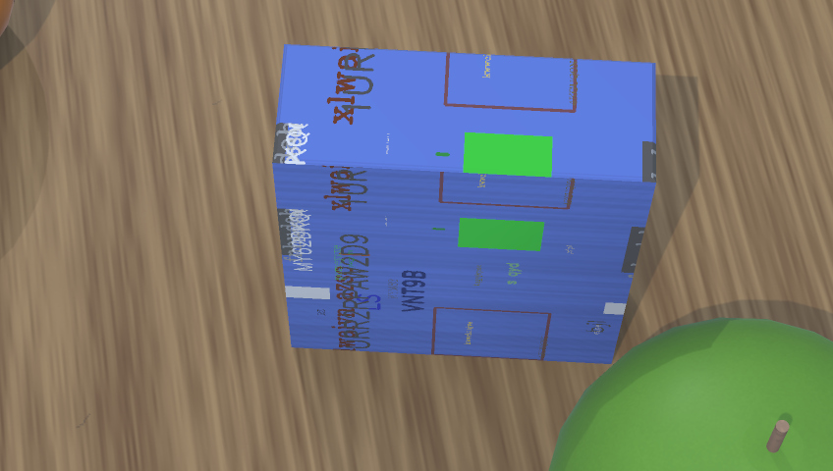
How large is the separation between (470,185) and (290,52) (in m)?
0.046

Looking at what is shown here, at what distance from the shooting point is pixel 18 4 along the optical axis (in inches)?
19.93

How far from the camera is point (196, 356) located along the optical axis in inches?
18.10

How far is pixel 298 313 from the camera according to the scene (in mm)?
444

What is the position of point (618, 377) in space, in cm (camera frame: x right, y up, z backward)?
(4.1, -2.9, -39.3)

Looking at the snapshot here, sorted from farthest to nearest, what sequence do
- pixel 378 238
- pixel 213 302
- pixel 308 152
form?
pixel 213 302 → pixel 378 238 → pixel 308 152

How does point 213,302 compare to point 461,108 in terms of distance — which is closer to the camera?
point 461,108

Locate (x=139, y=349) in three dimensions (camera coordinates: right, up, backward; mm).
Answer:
(-66, -27, -460)

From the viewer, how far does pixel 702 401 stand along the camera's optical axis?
376mm

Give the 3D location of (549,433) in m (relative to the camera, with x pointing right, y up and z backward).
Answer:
(0.031, -0.046, -0.452)

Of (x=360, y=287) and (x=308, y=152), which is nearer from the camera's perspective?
(x=308, y=152)

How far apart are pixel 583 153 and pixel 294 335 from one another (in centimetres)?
10.1

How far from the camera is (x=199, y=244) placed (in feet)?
1.554

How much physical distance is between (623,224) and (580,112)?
0.026m

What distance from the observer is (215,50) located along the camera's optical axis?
1.642 feet

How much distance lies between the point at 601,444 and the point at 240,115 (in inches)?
6.04

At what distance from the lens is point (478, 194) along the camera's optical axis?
1.281 feet

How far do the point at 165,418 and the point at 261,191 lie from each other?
0.210 feet

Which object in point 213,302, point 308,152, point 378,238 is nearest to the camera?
point 308,152

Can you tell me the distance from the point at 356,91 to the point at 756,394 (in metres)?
0.099

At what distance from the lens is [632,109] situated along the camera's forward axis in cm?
38.9

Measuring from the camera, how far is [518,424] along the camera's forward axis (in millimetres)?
453

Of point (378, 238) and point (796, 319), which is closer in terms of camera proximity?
point (378, 238)
